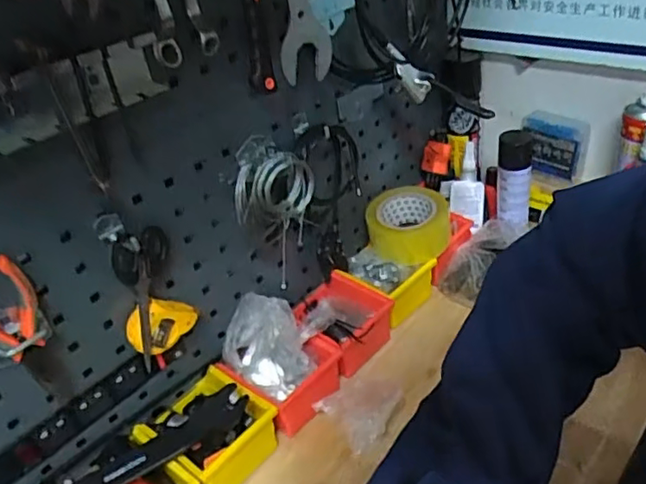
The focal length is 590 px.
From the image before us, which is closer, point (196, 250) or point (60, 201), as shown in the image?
point (60, 201)

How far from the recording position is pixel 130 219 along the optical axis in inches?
25.04

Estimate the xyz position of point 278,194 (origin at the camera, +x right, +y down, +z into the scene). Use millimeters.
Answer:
(-49, -55, 697)

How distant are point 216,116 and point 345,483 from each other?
432 millimetres

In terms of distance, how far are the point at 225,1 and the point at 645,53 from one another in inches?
20.86

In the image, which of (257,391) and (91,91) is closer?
(91,91)

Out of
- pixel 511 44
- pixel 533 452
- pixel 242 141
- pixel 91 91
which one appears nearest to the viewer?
pixel 533 452

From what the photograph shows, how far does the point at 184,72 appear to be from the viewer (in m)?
0.60

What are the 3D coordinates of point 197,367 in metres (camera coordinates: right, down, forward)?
(-0.152, 0.156, 0.771)

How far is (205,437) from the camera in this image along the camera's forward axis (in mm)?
674

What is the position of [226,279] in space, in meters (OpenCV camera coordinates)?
(-0.117, 0.046, 0.764)

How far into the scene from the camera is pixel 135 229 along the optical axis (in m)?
0.65

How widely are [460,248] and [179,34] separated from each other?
0.50 metres

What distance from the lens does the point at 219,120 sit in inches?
26.05

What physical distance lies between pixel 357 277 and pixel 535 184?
33.2cm

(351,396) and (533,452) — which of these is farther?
(351,396)

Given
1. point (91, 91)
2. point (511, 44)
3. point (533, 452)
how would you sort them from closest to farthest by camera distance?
1. point (533, 452)
2. point (91, 91)
3. point (511, 44)

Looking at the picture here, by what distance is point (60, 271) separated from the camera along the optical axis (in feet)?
1.97

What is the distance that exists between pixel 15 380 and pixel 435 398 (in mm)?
410

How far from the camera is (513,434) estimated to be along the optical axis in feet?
1.24

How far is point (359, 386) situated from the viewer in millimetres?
741

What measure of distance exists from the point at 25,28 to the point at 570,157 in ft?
2.34

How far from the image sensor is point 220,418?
0.67 m
